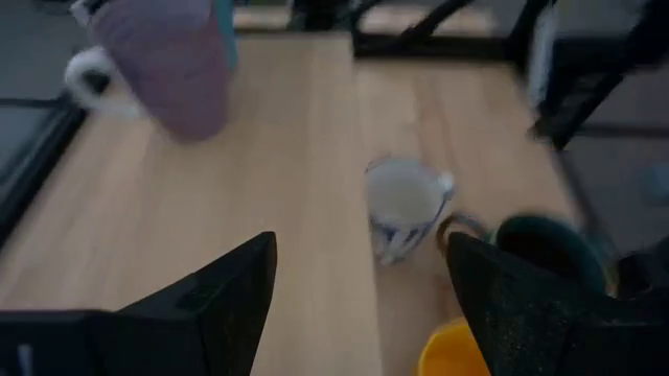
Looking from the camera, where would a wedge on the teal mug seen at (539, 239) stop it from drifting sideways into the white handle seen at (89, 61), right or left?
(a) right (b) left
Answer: (b)
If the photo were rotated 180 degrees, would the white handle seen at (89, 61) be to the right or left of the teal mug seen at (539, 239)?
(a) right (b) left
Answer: (a)
